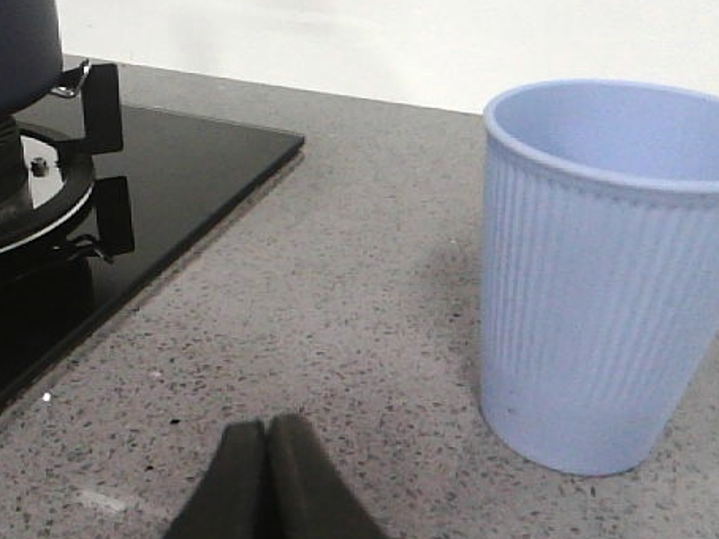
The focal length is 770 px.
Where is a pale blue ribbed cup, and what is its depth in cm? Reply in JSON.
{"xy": [629, 194], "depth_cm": 18.6}
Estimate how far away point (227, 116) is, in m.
0.531
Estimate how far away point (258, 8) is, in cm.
57.1
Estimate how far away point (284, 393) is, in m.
0.281
